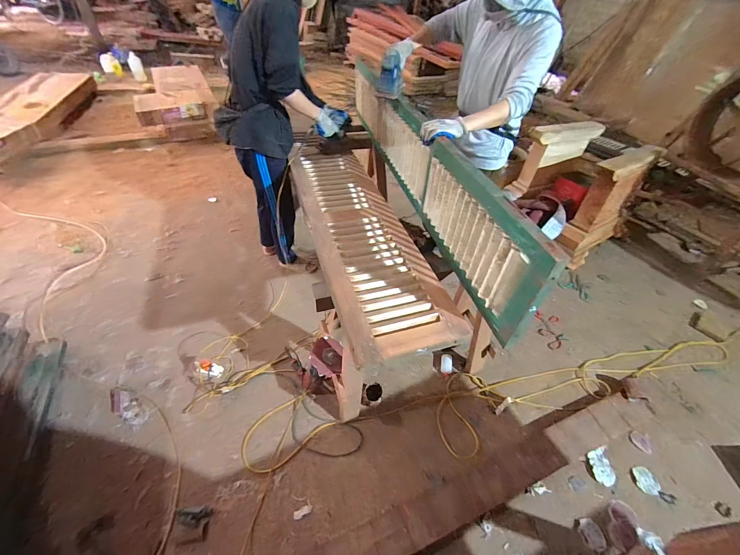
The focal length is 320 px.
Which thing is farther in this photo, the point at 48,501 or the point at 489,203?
the point at 48,501

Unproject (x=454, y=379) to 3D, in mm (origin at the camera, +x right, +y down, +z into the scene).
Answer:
(417, 503, 1563)

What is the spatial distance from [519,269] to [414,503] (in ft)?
3.244

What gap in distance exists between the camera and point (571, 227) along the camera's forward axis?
6.803 feet

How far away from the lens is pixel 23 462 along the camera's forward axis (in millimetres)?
1135

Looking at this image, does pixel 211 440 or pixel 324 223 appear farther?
pixel 211 440

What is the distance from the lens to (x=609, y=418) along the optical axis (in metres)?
1.444

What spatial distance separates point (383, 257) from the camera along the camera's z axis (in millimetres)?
1057

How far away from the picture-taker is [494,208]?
809 millimetres

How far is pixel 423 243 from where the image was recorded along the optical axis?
224.4 centimetres

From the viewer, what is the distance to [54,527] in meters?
1.066

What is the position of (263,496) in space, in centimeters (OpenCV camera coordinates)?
(-39.8, 82.0, 118.8)

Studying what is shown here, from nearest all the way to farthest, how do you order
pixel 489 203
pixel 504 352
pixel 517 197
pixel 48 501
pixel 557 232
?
pixel 489 203 < pixel 48 501 < pixel 504 352 < pixel 557 232 < pixel 517 197

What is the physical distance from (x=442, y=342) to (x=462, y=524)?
0.837 m

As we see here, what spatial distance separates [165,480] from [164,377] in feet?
1.400

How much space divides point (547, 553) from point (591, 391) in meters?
0.749

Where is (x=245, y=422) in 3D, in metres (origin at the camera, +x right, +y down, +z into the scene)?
(-0.531, 0.621, 1.357)

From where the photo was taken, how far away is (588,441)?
1.379 m

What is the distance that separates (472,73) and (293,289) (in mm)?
1317

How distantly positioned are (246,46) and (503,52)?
93.0 centimetres

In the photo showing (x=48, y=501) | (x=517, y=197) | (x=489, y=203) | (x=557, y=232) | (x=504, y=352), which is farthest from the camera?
(x=517, y=197)

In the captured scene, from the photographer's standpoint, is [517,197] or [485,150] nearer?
[485,150]

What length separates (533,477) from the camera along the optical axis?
1297 mm
